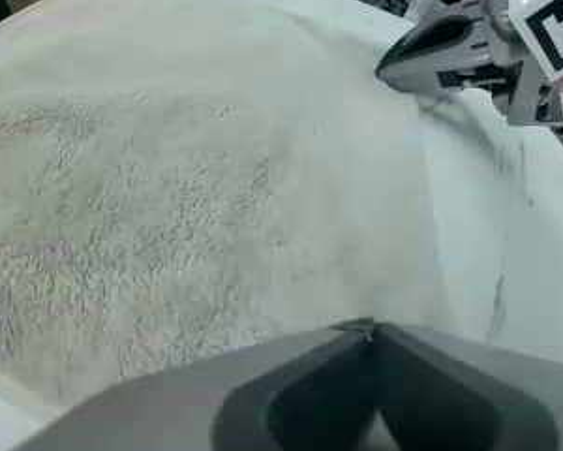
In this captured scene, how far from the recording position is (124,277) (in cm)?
11.4

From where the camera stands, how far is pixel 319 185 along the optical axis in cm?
15.4

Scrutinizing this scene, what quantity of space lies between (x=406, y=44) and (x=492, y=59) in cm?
9.1

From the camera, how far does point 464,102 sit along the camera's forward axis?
26.1 cm

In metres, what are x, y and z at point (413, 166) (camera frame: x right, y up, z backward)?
(0.090, 0.040, -0.177)

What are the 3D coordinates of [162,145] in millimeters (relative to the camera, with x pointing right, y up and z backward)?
(-64, 40, -150)

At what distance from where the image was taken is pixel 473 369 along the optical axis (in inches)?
2.45

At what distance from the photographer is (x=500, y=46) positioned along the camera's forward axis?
12.9cm

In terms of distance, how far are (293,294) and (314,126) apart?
0.362 ft

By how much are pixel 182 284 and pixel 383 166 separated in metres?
0.132

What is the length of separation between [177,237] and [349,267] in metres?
0.077

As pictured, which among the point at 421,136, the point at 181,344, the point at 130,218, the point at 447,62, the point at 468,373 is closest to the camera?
the point at 468,373

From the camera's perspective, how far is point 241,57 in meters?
0.207

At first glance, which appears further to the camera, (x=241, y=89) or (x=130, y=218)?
(x=241, y=89)

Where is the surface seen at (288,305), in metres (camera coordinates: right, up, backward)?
(0.002, -0.033, -0.118)

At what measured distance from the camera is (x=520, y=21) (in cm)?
9.9

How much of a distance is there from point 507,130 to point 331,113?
24.5cm

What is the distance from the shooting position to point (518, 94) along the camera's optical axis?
148 millimetres

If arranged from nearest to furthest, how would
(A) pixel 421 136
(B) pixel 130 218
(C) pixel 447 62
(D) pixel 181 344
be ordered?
1. (D) pixel 181 344
2. (B) pixel 130 218
3. (C) pixel 447 62
4. (A) pixel 421 136

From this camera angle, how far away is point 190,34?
212 mm

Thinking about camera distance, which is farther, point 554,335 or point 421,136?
point 421,136

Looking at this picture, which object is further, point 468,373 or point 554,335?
point 554,335

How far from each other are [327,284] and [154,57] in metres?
0.195
